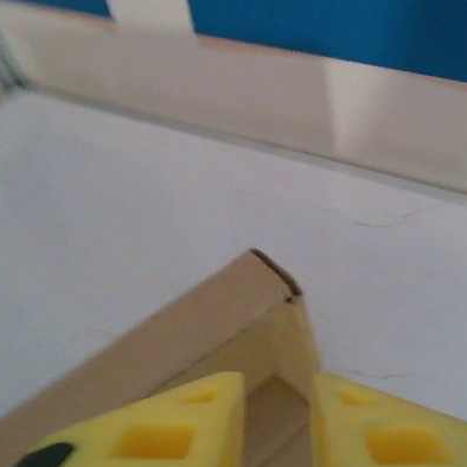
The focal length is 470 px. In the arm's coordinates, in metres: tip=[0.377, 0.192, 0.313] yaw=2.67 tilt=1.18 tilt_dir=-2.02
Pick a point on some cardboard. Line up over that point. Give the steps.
Cardboard: pixel (241, 321)
Spot straight below the gripper: below the image
Error right in the image: about -0.028 m
Error up in the image: about 0.098 m
Image right, in the arm's axes = (cos(yaw), sin(yaw)) = (cos(2.67), sin(2.67)) = (-0.891, 0.454)
Image up, in the arm's axes = (-sin(yaw), cos(yaw)) = (-0.454, -0.891)
Move = error right * image right + error up * image up = -0.028 * (-0.891, 0.454) + 0.098 * (-0.454, -0.891) = (-0.020, -0.100) m
New position = tip + move = (0.377, 0.192) + (-0.020, -0.100) = (0.357, 0.092) m
Length of the move = sqrt((-0.020)^2 + (-0.100)^2) = 0.102 m
Lined up to begin with (within 0.02 m)? 0.102 >= 0.02, so no
